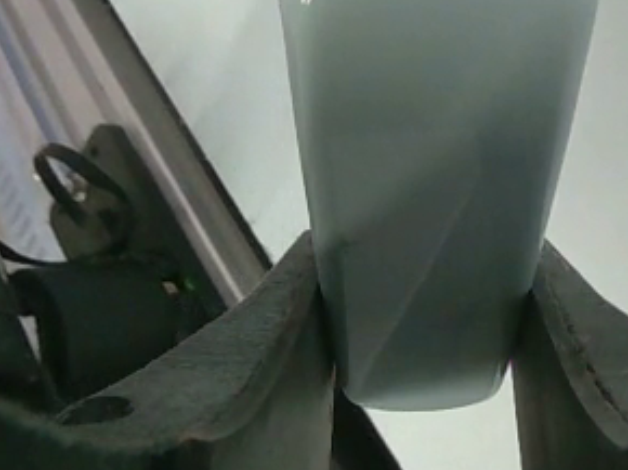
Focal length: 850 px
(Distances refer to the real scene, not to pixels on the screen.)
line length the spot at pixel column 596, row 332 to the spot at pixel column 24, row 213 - 44 cm
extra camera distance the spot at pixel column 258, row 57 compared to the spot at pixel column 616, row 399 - 28 cm
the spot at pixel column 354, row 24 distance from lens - 7 cm
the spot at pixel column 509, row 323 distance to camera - 11 cm
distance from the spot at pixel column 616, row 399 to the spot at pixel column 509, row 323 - 4 cm
